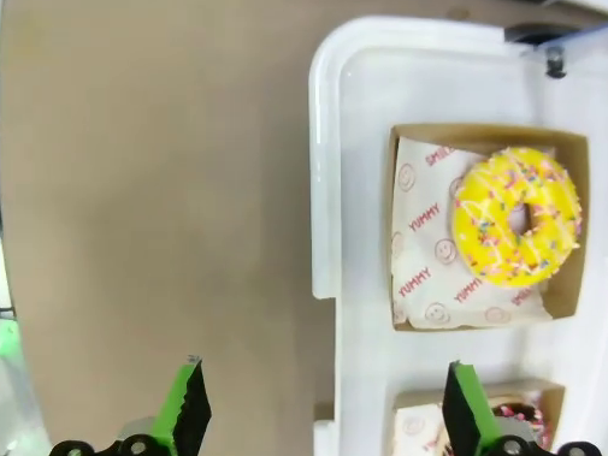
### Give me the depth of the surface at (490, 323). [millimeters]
275 millimeters

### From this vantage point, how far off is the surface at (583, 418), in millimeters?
315 millimeters

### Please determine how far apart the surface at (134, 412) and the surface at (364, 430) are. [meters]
0.190 meters

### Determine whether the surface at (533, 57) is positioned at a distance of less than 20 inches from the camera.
Yes

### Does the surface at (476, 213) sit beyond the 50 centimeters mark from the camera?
No

